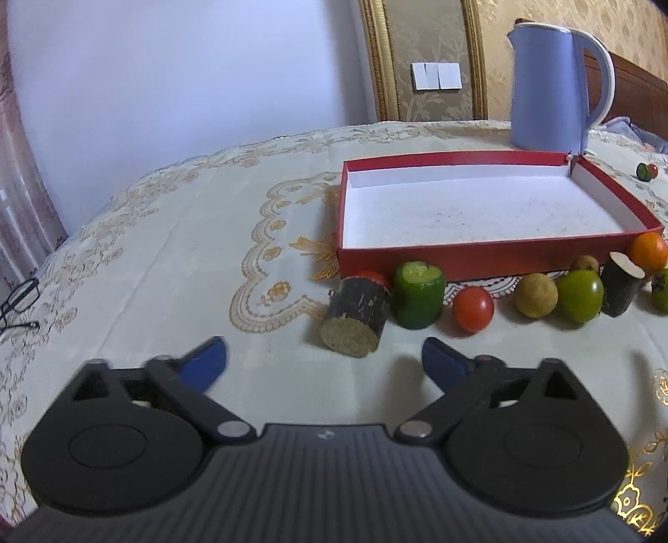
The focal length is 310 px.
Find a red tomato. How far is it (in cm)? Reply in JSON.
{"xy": [473, 309], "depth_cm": 16.0}
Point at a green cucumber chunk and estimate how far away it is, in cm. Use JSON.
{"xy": [418, 298], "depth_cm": 17.2}
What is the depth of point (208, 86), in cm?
78.8
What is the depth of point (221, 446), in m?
0.055
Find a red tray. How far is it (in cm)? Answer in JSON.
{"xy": [479, 255], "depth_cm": 18.9}
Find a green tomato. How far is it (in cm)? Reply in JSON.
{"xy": [582, 294], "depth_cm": 14.1}
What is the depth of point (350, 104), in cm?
89.9
